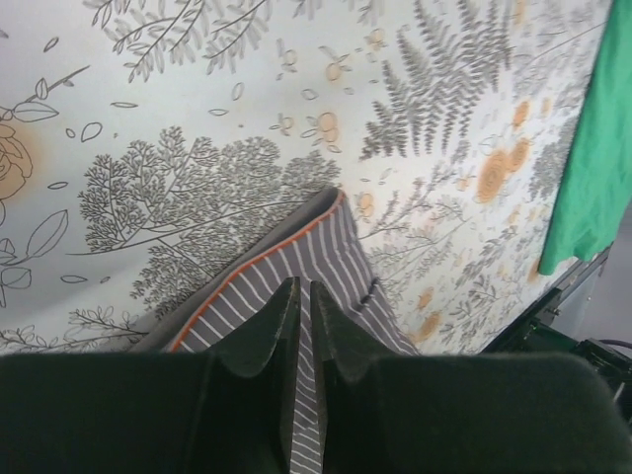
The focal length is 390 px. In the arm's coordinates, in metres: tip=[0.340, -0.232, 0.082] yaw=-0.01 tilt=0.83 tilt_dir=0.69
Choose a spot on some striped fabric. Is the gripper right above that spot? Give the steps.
Striped fabric: at (323, 252)
Where the gripper would land: (233, 244)
Gap right in the image ≈ 0.044 m
Gap up in the image ≈ -0.011 m
Image right, in the arm's axes = (cos(yaw), sin(yaw)) = (cos(-0.01), sin(-0.01)) = (1.000, -0.010)
Image up, in the arm's axes = (-sin(yaw), cos(yaw)) = (0.010, 1.000)
Move = gap right × image right + gap up × image up = 0.044 × (1.000, -0.010) + (-0.011) × (0.010, 1.000) = (0.044, -0.011) m
Goal = tip + move = (0.340, -0.232) + (0.044, -0.011) = (0.384, -0.243) m
Distance to move = √(0.044² + (-0.011)²) = 0.045 m
Lined up (within 0.02 m)? 0.045 ≥ 0.02, so no
